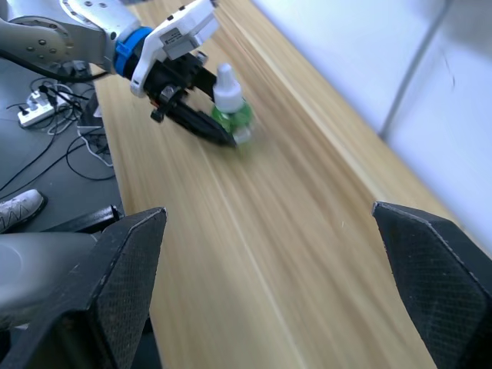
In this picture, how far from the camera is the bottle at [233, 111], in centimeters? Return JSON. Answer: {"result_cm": 30.1}
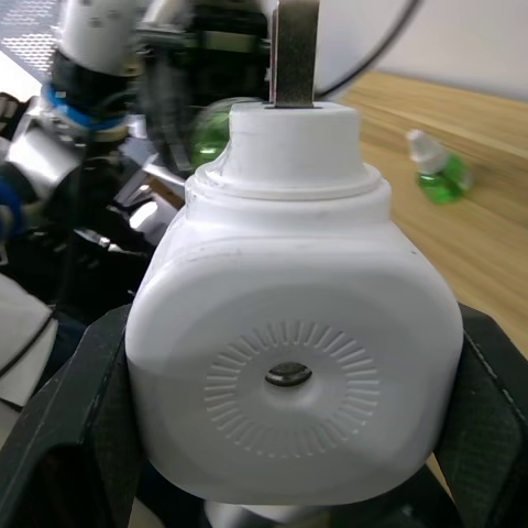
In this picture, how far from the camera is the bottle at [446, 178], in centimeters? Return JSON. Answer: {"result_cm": 38.6}
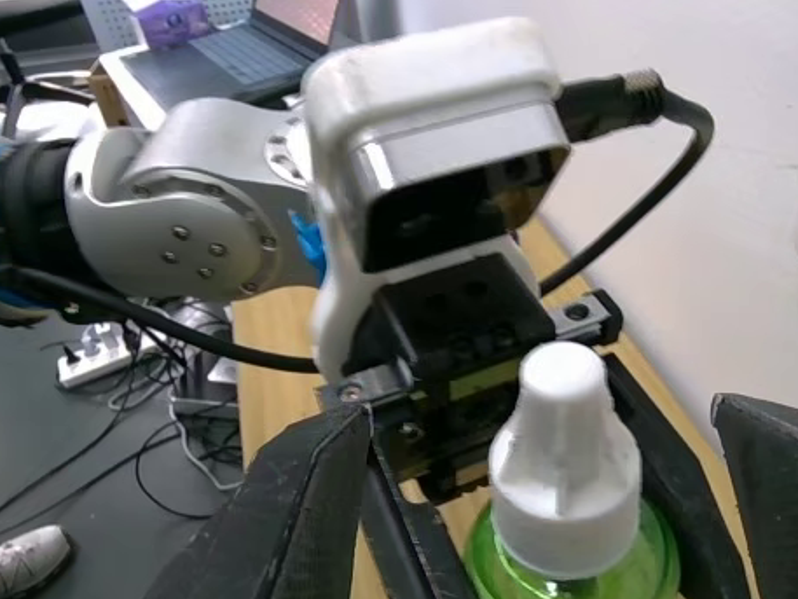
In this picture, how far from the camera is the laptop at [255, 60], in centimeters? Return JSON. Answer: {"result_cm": 96.4}
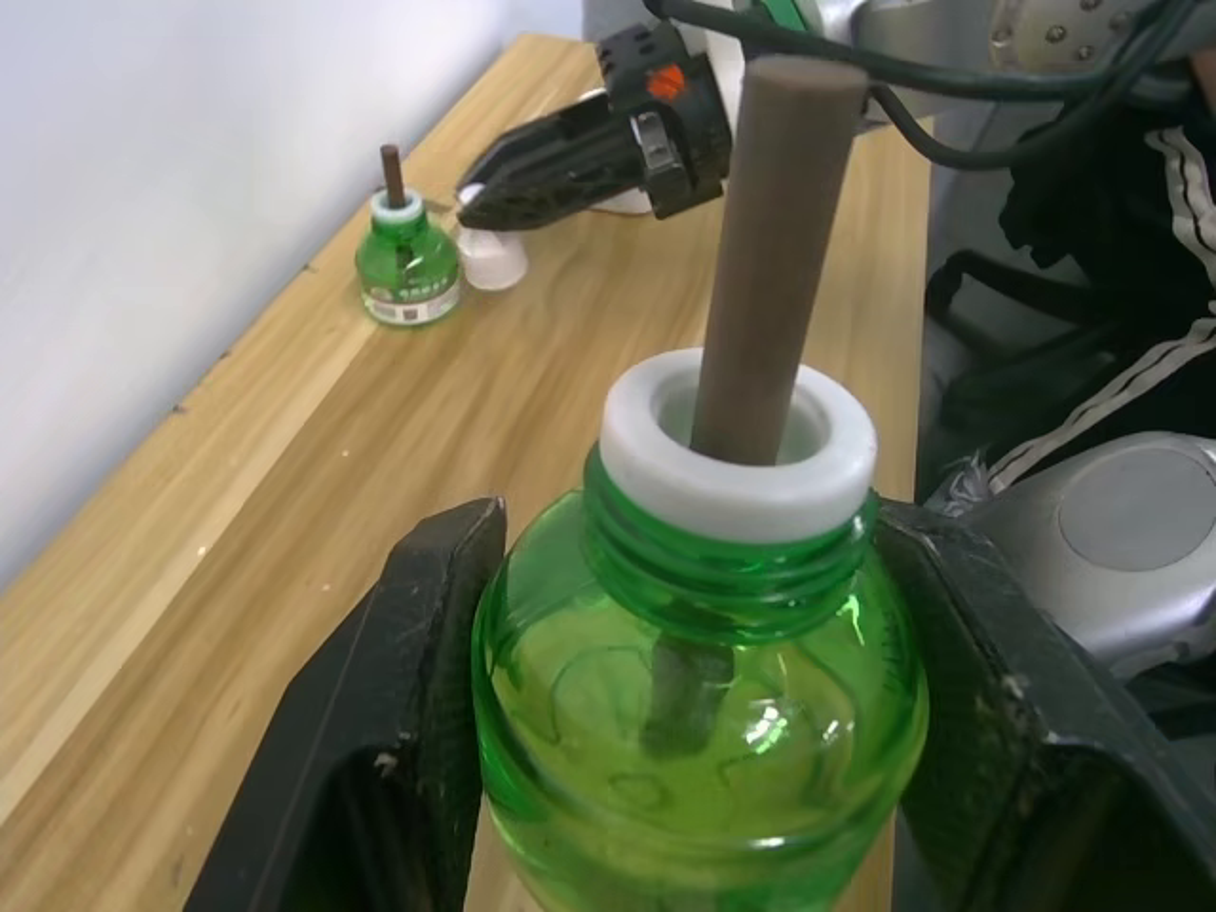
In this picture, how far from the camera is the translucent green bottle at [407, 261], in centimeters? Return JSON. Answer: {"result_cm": 31.9}
